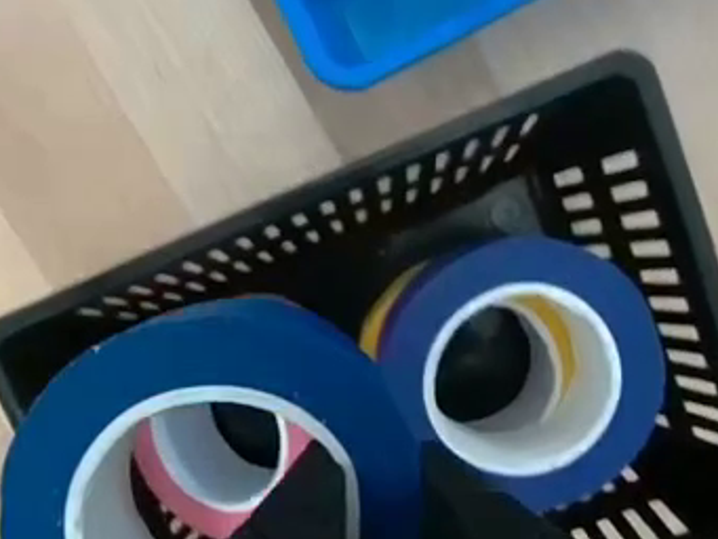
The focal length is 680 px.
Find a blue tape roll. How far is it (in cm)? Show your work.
Location: (544, 264)
Endpoints: (415, 286), (648, 437)
Size in the image = sqrt((648 - 415)**2 + (437 - 286)**2) = 278 px
Actual size ~ 6.1 cm
Distance = focal length * actual size / size in the image = 680 * 6.1 / 278 = 14.9 cm
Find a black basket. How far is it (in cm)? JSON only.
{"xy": [559, 161], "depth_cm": 17.6}
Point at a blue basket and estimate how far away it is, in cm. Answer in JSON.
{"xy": [371, 24], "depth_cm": 18.4}
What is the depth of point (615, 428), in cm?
14.9
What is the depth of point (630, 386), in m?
0.147
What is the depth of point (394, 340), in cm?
14.9
